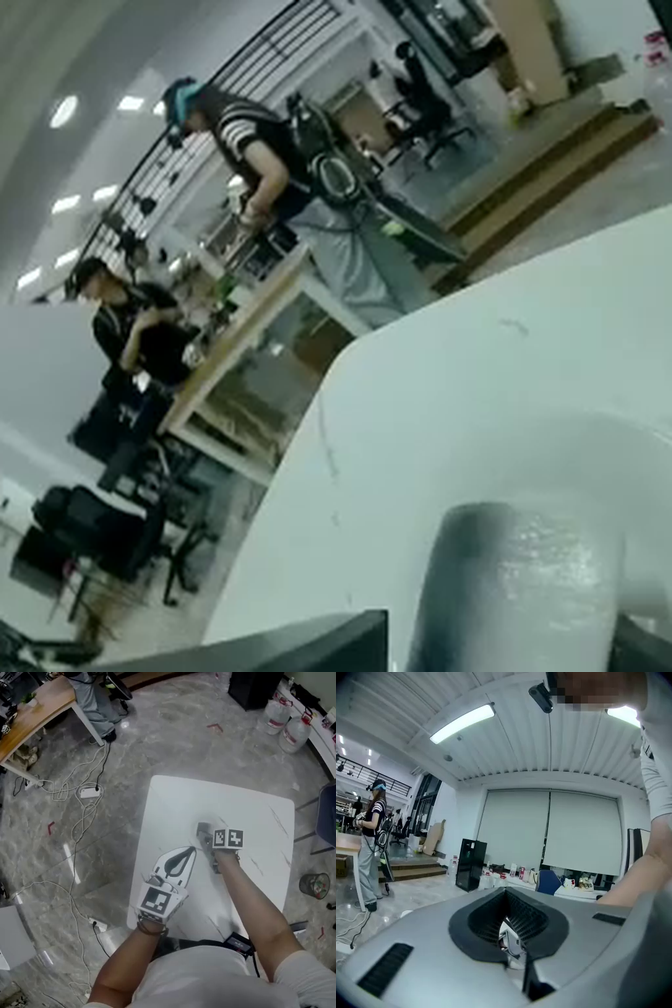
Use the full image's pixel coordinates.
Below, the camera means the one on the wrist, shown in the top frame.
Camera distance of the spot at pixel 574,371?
0.168 metres
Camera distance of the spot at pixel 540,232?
2.094 metres
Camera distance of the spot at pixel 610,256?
0.204 metres
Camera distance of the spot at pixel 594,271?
0.206 metres
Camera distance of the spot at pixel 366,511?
0.225 metres
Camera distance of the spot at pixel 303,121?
1.587 metres
